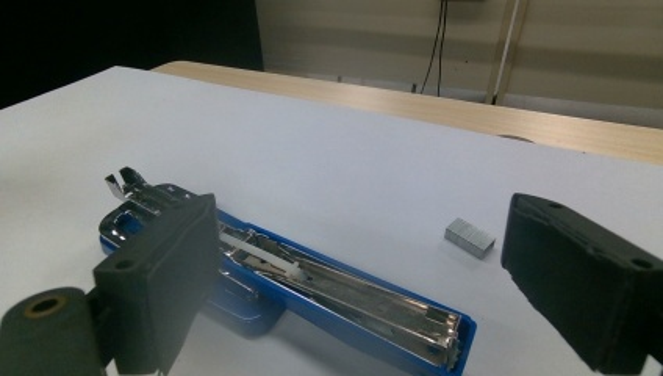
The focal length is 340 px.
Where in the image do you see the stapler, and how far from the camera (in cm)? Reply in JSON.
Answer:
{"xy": [329, 292], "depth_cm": 13.5}

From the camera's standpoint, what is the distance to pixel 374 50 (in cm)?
138.5

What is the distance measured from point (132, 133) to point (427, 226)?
0.292 metres

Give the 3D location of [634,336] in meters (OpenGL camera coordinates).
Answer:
(0.056, -0.028, -0.063)

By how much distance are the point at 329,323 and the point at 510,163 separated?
18.6 cm

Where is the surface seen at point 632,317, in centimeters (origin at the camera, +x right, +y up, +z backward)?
(5.5, -2.4, -6.2)

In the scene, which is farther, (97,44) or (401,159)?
(97,44)

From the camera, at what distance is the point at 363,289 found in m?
0.132

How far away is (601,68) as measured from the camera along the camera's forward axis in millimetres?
1123

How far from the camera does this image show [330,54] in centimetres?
147.2

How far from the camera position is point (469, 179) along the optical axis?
0.234m

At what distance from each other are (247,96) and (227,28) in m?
0.863

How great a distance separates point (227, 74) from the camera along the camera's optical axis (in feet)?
1.639

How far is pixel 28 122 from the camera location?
369mm

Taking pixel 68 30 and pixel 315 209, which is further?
pixel 68 30

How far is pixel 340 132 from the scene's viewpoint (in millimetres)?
299

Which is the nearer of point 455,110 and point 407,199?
point 407,199

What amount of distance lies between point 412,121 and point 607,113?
1277mm
